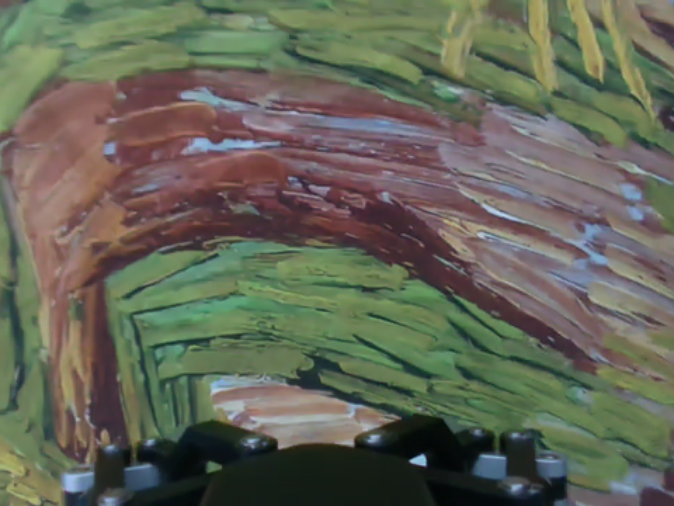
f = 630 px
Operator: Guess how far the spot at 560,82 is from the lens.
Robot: About 12.0 in.
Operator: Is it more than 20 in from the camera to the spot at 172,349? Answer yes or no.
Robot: No
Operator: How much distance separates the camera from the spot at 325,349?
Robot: About 11.9 in from the camera.
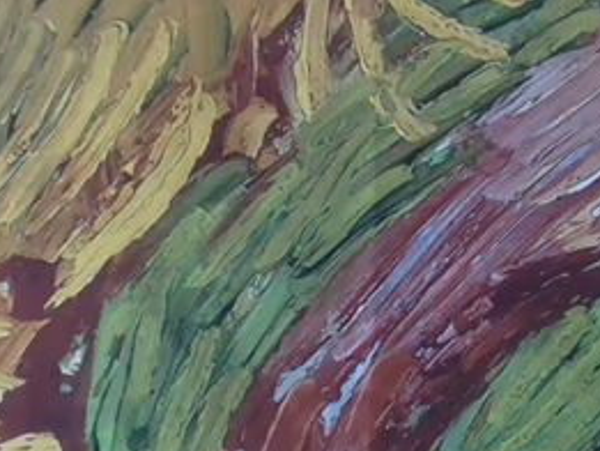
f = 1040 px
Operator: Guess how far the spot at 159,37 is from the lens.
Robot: About 17.3 in.
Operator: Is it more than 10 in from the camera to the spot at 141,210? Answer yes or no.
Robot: Yes
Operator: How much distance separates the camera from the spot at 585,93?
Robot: About 16.4 in from the camera.
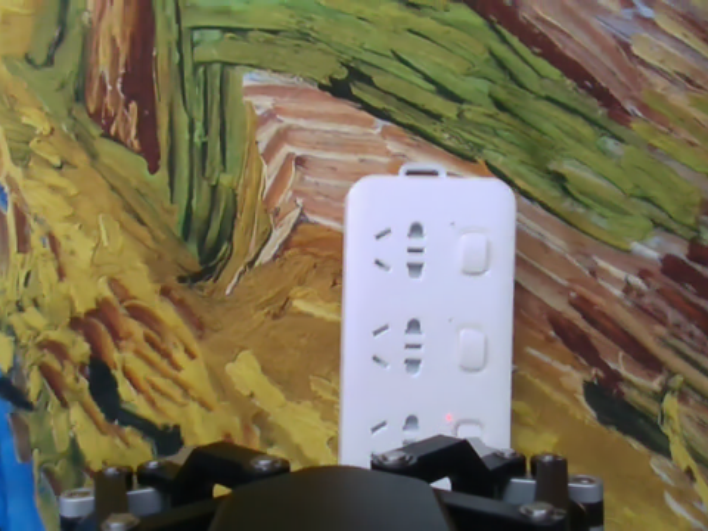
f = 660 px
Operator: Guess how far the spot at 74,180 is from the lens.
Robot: About 12.2 in.
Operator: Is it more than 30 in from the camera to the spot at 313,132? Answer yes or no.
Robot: No
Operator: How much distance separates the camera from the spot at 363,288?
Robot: About 11.6 in from the camera.
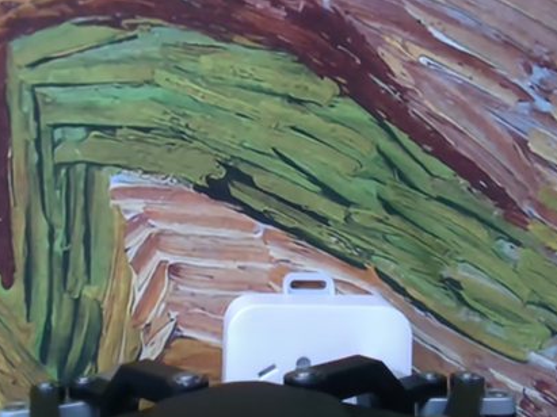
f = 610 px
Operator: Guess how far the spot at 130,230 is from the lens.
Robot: About 10.3 in.
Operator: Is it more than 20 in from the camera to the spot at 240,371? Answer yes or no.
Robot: No
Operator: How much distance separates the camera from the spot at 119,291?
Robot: About 10.3 in from the camera.
